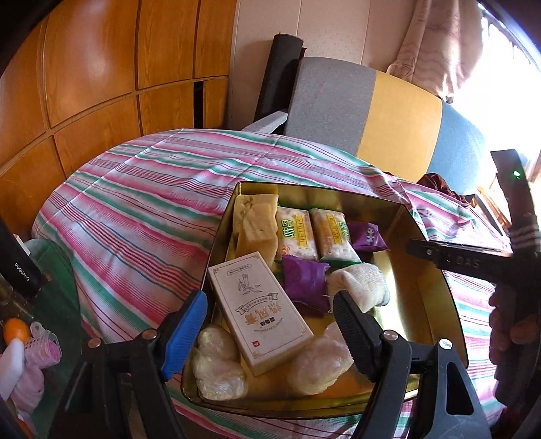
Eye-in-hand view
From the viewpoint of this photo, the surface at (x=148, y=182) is 36.0 centimeters away.
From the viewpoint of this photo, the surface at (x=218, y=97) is 103.3 centimeters away.
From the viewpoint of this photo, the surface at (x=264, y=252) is 20.1 centimeters away.
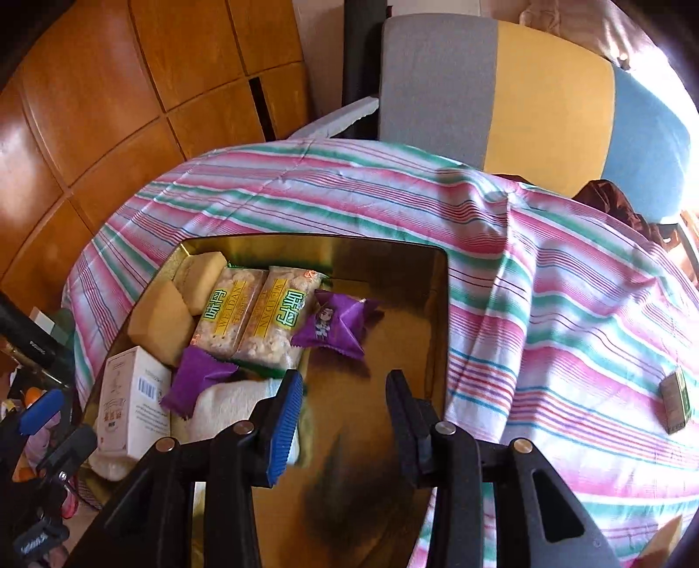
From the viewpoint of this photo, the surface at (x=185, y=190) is 45.4 centimeters away.
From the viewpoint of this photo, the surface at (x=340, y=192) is 33.6 centimeters away.
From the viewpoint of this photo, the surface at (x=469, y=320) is 20.5 centimeters away.
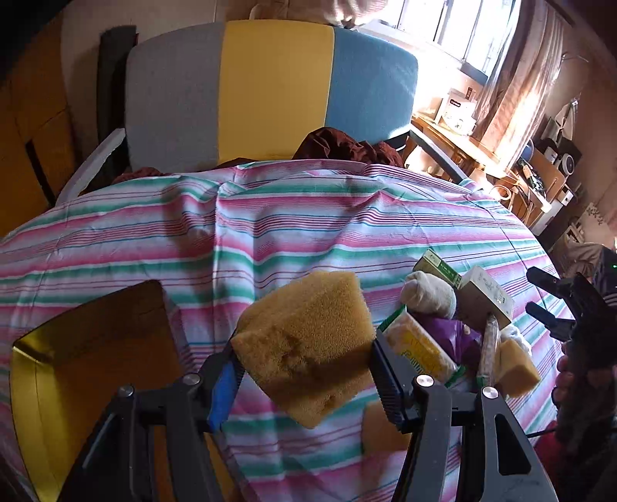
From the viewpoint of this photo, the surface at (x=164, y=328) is 17.4 centimeters away.
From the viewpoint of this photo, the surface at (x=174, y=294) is 23.8 centimeters away.
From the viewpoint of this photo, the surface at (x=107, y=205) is 29.5 centimeters away.
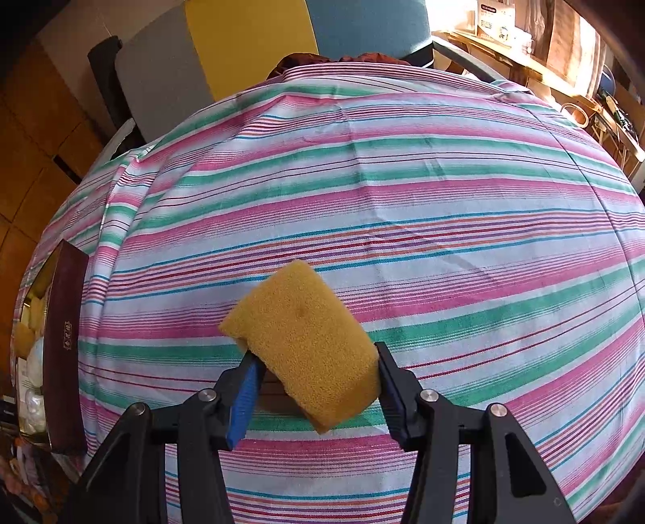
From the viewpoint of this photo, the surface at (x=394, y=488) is 10.0 centimeters away.
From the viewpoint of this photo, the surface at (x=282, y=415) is 13.2 centimeters away.
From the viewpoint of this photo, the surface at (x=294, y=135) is 23.9 centimeters away.
